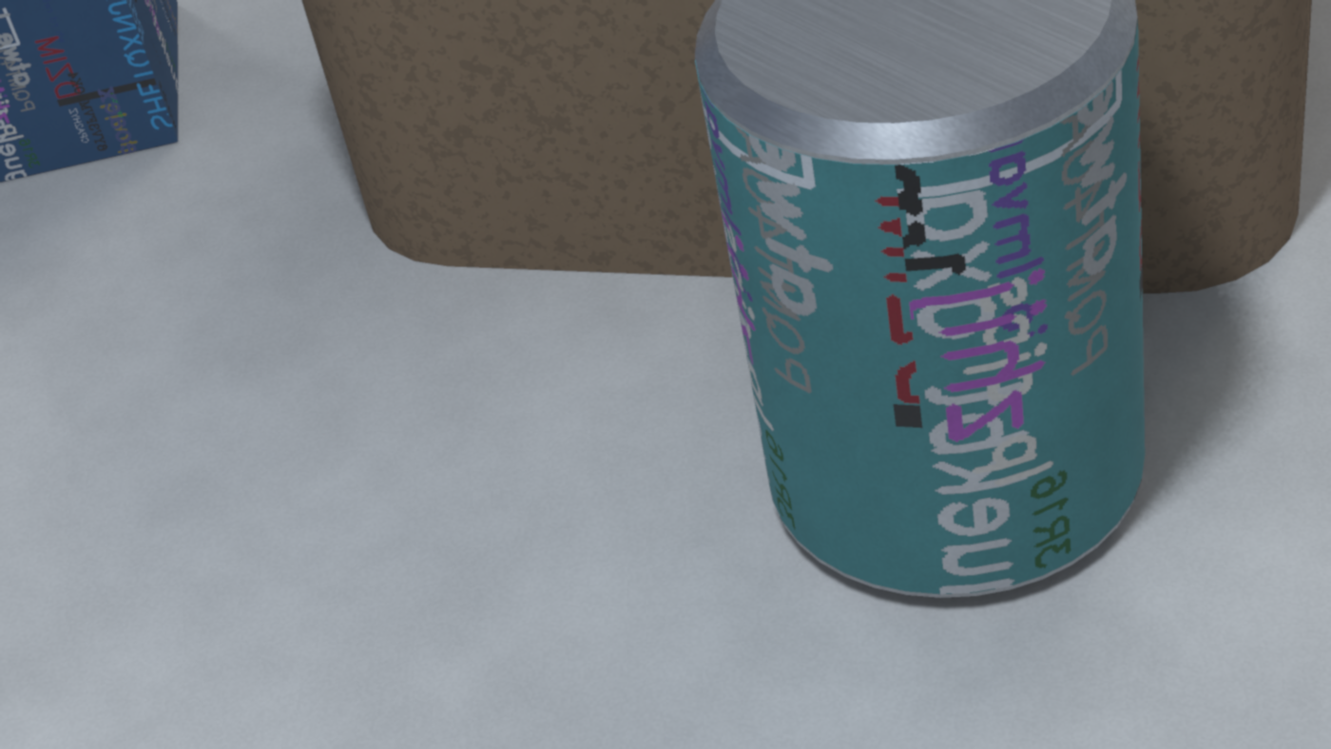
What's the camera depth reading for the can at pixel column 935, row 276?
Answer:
about 14.3 in
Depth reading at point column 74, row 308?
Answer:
about 20.8 in
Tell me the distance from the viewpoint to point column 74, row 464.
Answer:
about 19.2 in
